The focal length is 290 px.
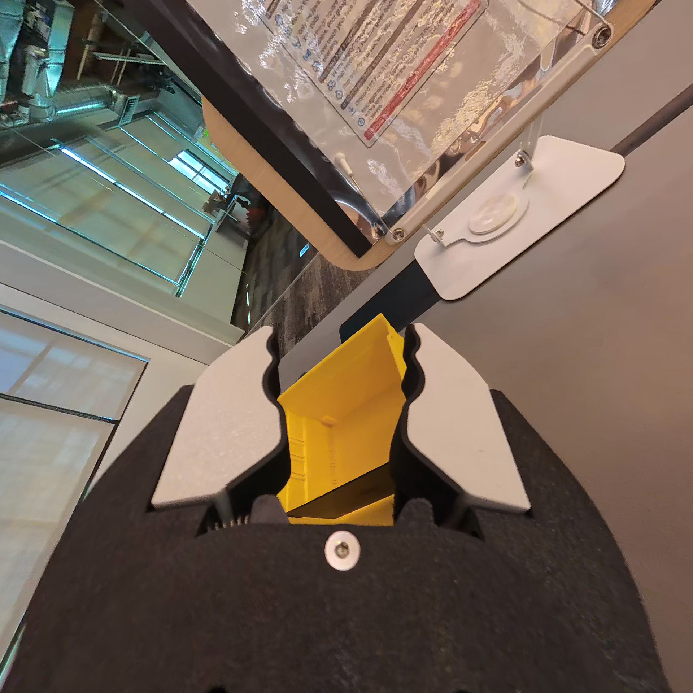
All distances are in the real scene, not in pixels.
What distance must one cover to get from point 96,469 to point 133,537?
2967 millimetres

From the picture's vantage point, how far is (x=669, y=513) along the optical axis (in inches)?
7.24

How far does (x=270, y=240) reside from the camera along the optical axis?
481.9 cm

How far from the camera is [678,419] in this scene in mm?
198

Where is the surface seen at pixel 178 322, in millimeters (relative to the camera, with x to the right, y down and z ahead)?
(-1701, -240, 2950)

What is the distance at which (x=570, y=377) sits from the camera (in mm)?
254

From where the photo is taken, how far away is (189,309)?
327.8 centimetres

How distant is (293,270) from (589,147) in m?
3.112

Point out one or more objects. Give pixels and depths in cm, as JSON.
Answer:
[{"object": "glossy sheet", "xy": [393, 75], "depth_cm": 24.6}]

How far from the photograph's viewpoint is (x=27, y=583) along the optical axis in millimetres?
1683

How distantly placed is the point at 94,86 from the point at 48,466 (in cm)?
488.6

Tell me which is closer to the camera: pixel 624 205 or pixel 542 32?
pixel 542 32

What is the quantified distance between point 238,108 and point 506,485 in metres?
0.352

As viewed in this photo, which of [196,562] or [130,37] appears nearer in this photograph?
[196,562]

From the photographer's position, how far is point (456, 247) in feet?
1.386

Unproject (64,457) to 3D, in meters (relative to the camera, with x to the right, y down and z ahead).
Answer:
(-2.055, 0.809, 2.118)

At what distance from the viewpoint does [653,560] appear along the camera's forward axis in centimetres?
18.0
